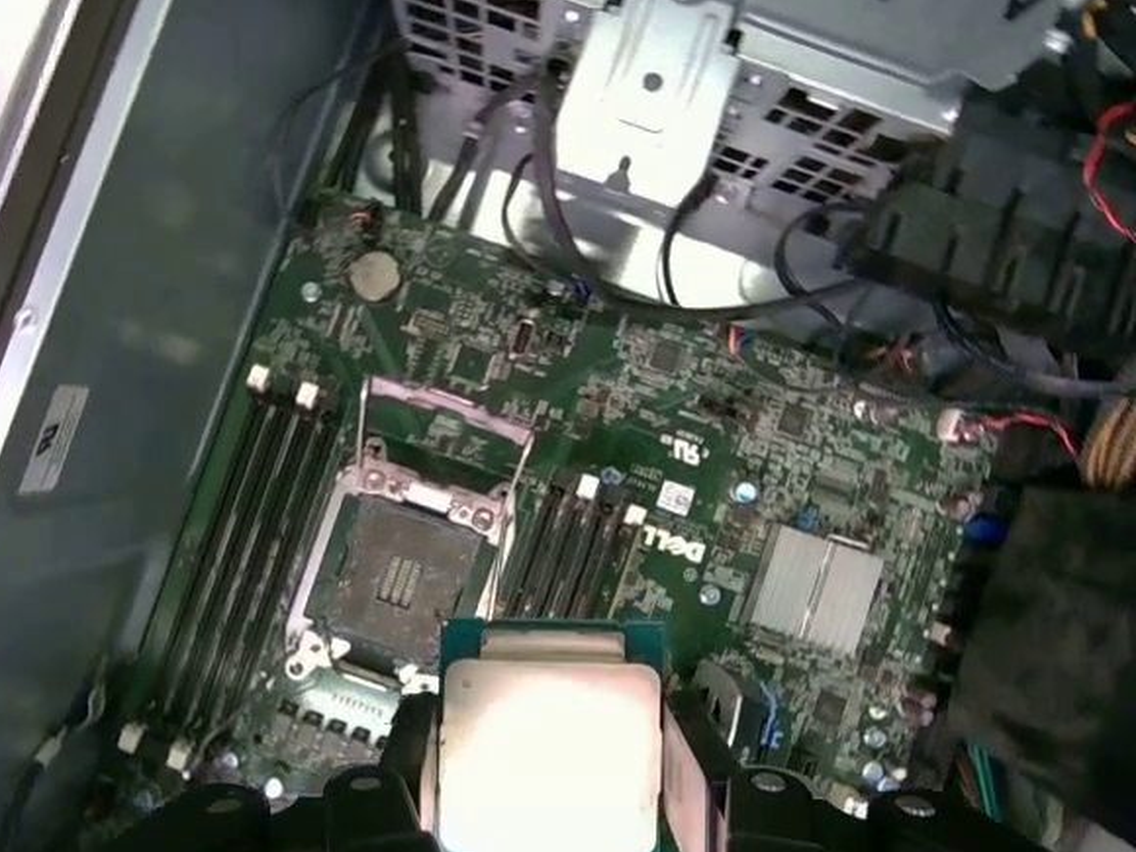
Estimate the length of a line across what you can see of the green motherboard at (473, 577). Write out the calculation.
Physical size ≈ 30.8 cm
Edges: (201, 485), (917, 727)
Size in the image = √((917 - 201)² + (727 - 485)²) = 756 px
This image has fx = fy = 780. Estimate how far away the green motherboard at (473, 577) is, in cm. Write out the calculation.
Distance from the camera = focal length · physical size / size in the image = 780 · 30.8 / 756 = 31.8 cm
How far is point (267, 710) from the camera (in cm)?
31.3
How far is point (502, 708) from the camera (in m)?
0.15
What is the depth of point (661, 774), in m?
0.15
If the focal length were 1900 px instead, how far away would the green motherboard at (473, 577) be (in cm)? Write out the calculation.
Distance from the camera = focal length · physical size / size in the image = 1900 · 30.8 / 756 = 77.4 cm
